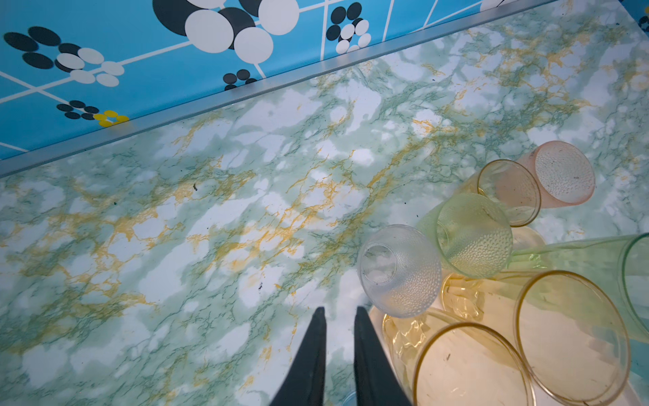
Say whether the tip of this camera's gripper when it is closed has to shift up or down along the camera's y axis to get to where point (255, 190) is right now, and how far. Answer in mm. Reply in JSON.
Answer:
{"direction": "up", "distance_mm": 52}

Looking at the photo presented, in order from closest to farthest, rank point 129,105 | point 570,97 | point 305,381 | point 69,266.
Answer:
point 305,381 → point 69,266 → point 129,105 → point 570,97

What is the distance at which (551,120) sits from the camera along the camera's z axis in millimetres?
377

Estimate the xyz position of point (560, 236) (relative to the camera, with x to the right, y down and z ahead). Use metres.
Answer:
(0.330, 0.064, 0.333)

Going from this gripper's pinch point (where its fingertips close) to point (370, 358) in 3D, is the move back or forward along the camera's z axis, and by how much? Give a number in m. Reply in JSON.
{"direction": "back", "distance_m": 0.028}

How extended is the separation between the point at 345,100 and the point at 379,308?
28.2 cm

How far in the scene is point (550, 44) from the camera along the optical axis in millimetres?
416

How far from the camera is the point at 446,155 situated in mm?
351

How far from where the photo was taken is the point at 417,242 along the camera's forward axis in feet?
0.73

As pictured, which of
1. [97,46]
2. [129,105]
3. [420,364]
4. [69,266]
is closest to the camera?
[420,364]

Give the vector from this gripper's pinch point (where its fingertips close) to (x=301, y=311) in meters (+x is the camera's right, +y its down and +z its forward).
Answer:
(-0.042, 0.093, 0.193)

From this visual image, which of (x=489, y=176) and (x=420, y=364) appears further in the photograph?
(x=489, y=176)

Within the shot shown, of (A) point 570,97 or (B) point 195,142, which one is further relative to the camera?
(A) point 570,97

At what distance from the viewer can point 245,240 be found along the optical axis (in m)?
0.30

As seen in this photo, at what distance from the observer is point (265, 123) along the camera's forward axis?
1.129 feet

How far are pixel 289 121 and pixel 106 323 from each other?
1.085 feet

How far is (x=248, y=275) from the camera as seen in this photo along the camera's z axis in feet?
0.96

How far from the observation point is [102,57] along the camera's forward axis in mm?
269

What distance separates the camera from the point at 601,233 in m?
0.34

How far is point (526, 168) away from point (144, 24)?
0.47m

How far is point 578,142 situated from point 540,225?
158 mm

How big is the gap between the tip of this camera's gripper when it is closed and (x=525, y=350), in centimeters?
16.4

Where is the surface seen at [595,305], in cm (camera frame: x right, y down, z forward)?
(20.1, 8.3, 17.5)

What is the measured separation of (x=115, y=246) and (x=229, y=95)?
9.81 inches

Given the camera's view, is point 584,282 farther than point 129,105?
No

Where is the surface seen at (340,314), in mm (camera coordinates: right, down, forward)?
(7, 148, 290)

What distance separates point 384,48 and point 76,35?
40.6 centimetres
